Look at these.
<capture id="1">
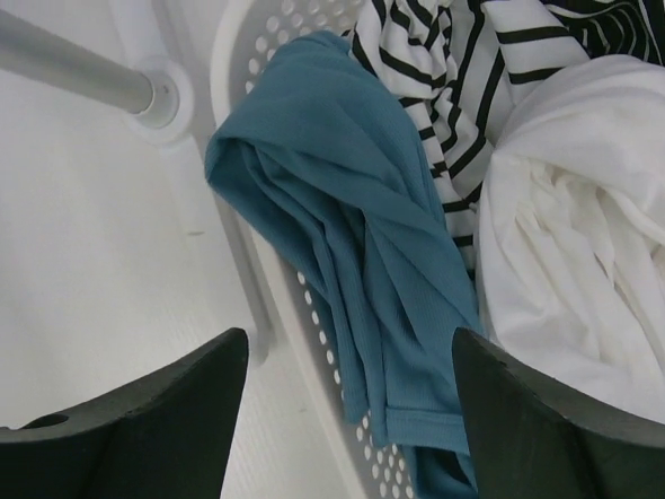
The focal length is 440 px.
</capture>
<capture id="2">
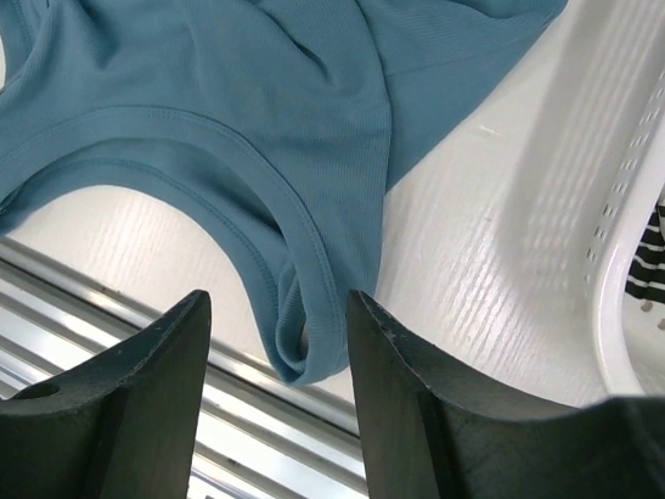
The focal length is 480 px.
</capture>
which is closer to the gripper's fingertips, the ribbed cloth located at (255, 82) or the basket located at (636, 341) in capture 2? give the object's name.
The ribbed cloth
